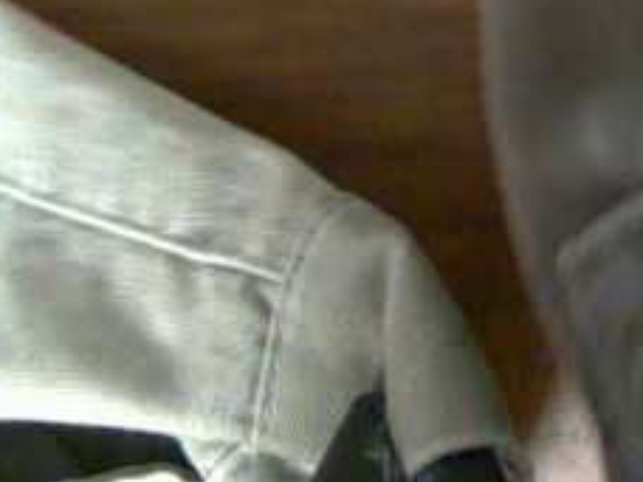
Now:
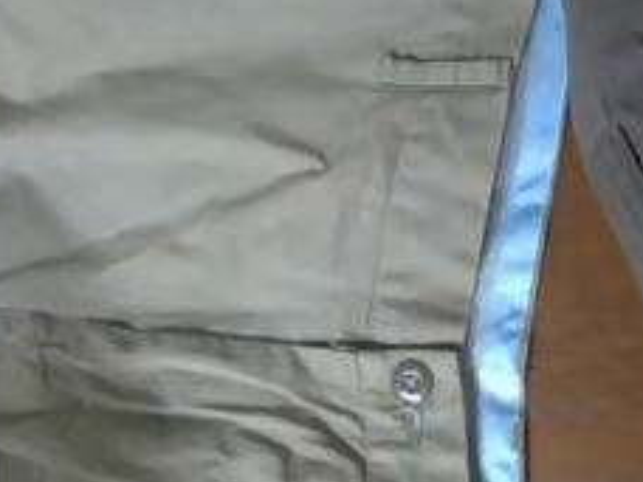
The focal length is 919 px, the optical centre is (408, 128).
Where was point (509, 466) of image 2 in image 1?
out of view
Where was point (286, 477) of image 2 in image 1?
out of view
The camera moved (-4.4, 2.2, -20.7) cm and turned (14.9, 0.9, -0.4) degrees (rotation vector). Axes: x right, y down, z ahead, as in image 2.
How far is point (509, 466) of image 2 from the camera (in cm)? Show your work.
In image 1: out of view, so can't triangulate
Depth ~ 32.5 cm
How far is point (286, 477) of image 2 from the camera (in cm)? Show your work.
In image 1: out of view, so can't triangulate
Depth ~ 34.3 cm
